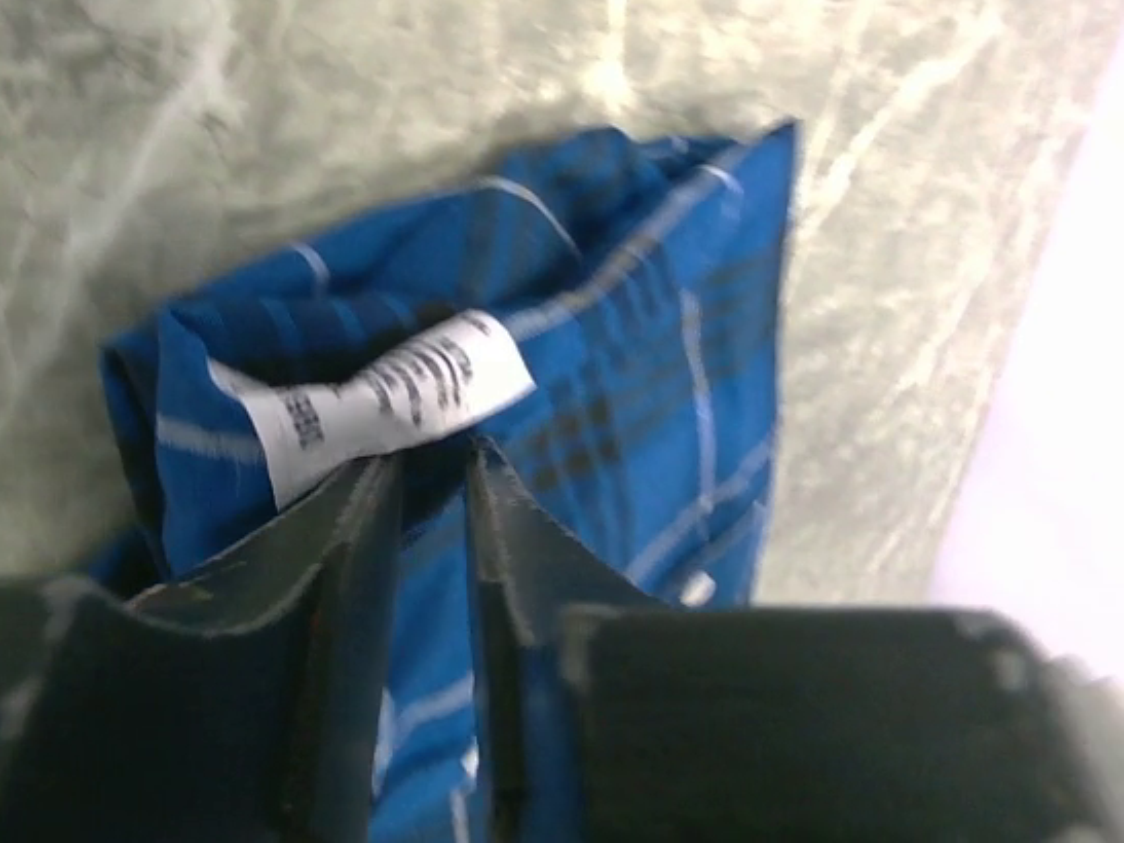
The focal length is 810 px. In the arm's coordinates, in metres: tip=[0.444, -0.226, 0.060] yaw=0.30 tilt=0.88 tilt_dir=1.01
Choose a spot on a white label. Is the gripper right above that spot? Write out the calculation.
White label: pixel (395, 395)
Spot straight below the gripper: (423, 445)
Error right in the picture ≈ -0.004 m
Error up in the picture ≈ 0.011 m
Picture right, in the arm's axes = (cos(yaw), sin(yaw)) = (cos(0.30), sin(0.30)) = (0.955, 0.296)
Picture up, in the arm's axes = (-sin(yaw), cos(yaw)) = (-0.296, 0.955)
Move = error right × picture right + error up × picture up = -0.004 × (0.955, 0.296) + 0.011 × (-0.296, 0.955) = (-0.007, 0.009) m
Goal = tip + move = (0.444, -0.226) + (-0.007, 0.009) = (0.437, -0.217) m
Distance to move = √((-0.007)² + 0.009²) = 0.011 m
Lined up (within 0.02 m)? 0.011 < 0.02, so yes
